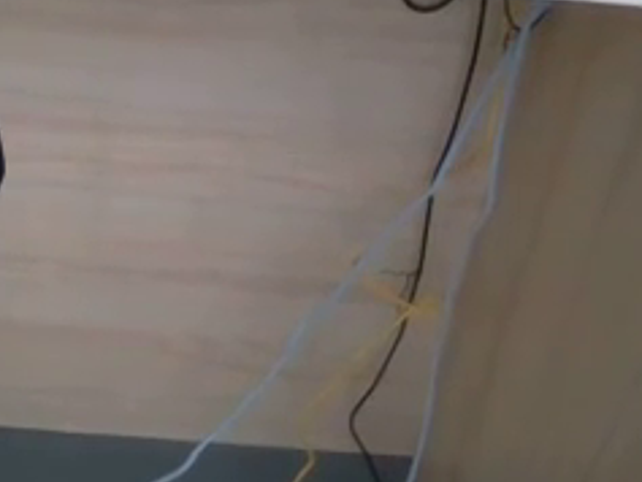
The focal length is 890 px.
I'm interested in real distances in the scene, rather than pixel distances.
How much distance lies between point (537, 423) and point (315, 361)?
38.1 cm

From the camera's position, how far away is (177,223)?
0.915 m

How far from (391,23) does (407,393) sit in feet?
1.570

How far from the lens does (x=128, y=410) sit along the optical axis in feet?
3.632

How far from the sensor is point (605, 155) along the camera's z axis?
1.965 ft

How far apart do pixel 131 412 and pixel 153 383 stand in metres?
0.066

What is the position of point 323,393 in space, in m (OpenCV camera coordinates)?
(-0.001, 0.184, 1.079)

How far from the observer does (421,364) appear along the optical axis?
3.394 ft

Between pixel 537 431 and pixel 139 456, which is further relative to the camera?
pixel 139 456

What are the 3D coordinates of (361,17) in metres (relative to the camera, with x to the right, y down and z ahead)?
(0.033, -0.196, 0.768)

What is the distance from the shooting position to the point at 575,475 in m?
0.627

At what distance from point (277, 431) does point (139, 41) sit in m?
0.551

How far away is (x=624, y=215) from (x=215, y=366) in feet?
1.983

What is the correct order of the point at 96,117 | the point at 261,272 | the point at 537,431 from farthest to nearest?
the point at 261,272 → the point at 96,117 → the point at 537,431

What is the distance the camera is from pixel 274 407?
1.096 metres

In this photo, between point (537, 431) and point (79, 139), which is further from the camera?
point (79, 139)

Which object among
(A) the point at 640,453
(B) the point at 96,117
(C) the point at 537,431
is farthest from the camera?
(B) the point at 96,117

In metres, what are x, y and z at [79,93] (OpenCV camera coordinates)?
(-0.229, -0.138, 0.815)

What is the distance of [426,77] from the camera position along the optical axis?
804 mm

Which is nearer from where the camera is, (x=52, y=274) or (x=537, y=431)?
(x=537, y=431)

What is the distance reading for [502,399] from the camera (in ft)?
2.594

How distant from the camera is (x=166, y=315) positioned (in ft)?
3.289

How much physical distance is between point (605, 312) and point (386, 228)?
1.154 ft
